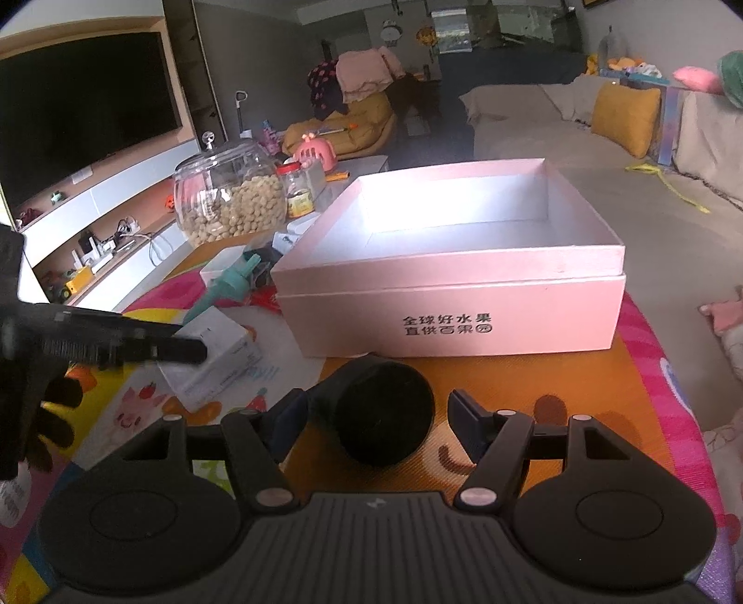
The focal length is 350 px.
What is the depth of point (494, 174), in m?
0.310
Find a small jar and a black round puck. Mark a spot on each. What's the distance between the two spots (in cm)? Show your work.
Small jar: at (297, 188), depth ≈ 87.3 cm
Black round puck: at (383, 418), depth ≈ 13.1 cm
Offset in the image plane ≈ 43.4 cm
Depth offset = 87.3 − 13.1 = 74.2 cm
Straight-line distance = √(offset in the image plane² + depth offset²) = √(43.4² + 74.2²) = 86.0 cm
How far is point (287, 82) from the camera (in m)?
3.588
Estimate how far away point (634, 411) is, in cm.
14.0
